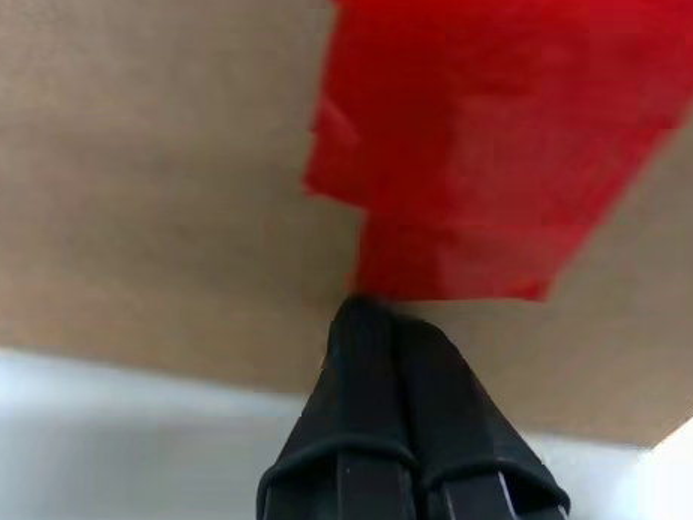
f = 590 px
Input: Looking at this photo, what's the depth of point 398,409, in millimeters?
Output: Its depth is about 66 millimetres.
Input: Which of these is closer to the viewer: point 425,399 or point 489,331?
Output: Looks like point 425,399.
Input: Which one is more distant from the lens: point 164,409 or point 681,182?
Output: Point 164,409, I'd say.
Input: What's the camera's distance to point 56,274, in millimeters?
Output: Estimated at 85 millimetres.
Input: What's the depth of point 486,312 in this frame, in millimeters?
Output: The depth is 88 millimetres.
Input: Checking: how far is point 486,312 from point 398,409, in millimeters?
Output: I get 28 millimetres.
